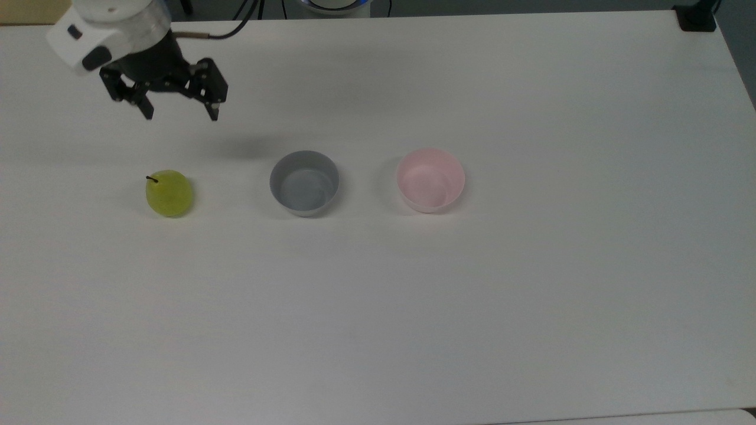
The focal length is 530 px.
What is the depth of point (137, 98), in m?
0.70
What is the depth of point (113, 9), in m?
0.53
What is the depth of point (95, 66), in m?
0.56
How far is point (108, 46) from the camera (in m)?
0.56
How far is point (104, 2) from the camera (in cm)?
52.2
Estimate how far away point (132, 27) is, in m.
0.55
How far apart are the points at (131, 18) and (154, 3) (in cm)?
3.1
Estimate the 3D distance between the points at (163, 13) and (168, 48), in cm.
4.5
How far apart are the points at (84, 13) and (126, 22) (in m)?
0.04
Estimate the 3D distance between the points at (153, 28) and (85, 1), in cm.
6.8
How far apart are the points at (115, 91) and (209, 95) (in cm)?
11.9
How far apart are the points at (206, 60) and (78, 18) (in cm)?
14.8
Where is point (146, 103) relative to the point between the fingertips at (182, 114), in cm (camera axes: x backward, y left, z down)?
1.7, 4.3, -1.3
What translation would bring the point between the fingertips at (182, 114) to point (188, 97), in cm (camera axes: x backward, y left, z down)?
6.3, -3.1, -1.1
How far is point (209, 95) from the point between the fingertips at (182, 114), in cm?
7.4
